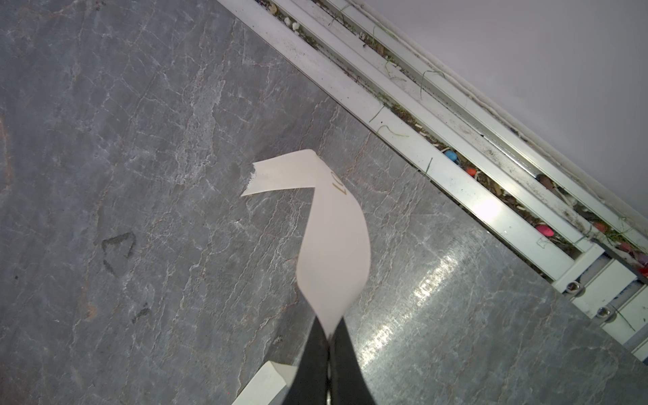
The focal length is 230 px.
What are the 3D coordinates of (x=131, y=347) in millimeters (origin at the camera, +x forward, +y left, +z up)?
(232, 201, -146)

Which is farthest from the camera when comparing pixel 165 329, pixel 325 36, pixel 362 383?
pixel 165 329

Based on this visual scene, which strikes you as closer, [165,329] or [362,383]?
[362,383]

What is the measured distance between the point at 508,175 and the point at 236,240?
23.6 cm

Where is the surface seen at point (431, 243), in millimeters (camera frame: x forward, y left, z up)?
(180, -82, -36)

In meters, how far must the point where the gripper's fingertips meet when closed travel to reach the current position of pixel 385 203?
0.11

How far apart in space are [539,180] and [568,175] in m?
0.02

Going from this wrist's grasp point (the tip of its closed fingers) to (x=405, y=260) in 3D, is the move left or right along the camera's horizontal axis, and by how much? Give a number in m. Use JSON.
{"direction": "right", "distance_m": 0.064}

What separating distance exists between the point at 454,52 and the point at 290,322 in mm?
263

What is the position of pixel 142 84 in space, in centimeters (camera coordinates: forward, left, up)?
(20.7, 16.9, 9.5)

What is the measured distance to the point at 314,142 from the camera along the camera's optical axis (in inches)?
7.37

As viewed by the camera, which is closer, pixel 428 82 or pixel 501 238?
pixel 501 238

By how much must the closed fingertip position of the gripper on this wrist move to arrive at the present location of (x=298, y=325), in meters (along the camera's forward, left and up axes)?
(0.108, 0.025, -0.058)

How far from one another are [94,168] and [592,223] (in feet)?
1.54

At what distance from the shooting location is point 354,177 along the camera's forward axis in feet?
0.60

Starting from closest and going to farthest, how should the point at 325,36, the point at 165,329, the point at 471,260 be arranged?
1. the point at 471,260
2. the point at 325,36
3. the point at 165,329

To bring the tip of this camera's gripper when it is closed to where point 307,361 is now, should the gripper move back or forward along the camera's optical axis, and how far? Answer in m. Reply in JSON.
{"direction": "back", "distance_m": 0.028}

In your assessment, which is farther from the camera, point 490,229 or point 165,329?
point 165,329

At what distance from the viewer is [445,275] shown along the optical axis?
180 millimetres

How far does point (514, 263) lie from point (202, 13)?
0.32 metres

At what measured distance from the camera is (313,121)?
186 millimetres

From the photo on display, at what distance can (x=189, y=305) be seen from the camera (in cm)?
21.8

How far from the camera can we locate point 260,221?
7.89 inches

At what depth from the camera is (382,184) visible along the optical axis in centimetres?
18.2

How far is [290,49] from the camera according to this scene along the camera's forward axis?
20.1cm

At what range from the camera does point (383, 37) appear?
0.709ft

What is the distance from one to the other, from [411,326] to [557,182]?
0.18m
